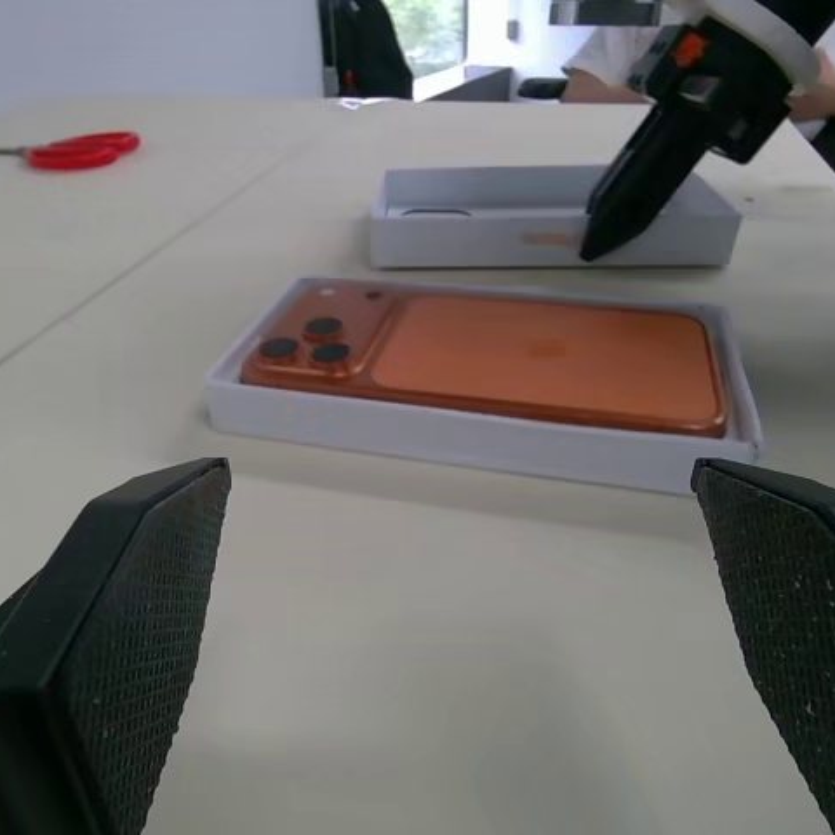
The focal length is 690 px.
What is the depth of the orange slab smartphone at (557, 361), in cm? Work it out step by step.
Actual size ≈ 15.8 cm
Endpoints: (269, 333), (719, 377)
Size in pixels = √((719 − 269)² + (377 − 333)²) = 452 px
Distance = focal length × actual size / size in pixels = 690 × 15.8 / 452 = 24.1 cm
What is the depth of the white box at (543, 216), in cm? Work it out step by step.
Actual size ≈ 17.6 cm
Endpoints: (373, 216), (740, 216)
Size in pixels = 740 − 373 = 367 px
Distance = focal length × actual size / size in pixels = 690 × 17.6 / 367 = 33.1 cm
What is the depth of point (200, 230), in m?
0.411
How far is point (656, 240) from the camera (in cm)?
33.5
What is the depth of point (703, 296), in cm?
31.3
